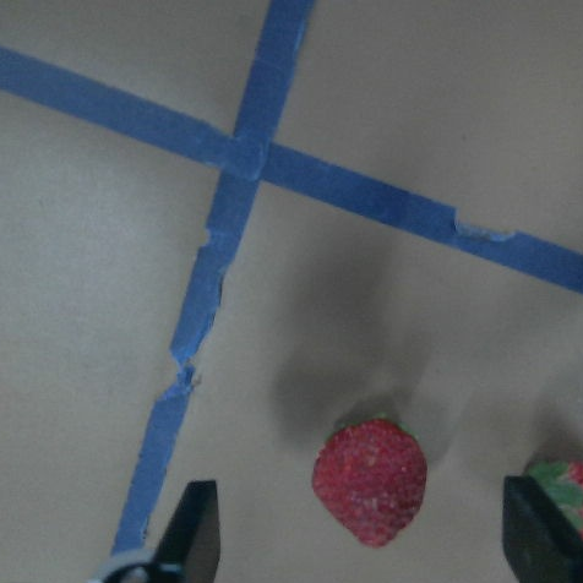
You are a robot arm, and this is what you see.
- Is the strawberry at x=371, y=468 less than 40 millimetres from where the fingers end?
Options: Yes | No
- Yes
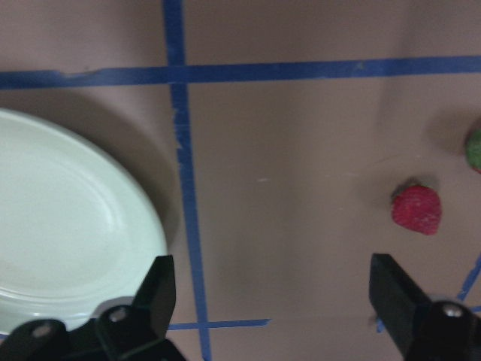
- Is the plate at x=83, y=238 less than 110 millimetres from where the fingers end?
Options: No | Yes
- No
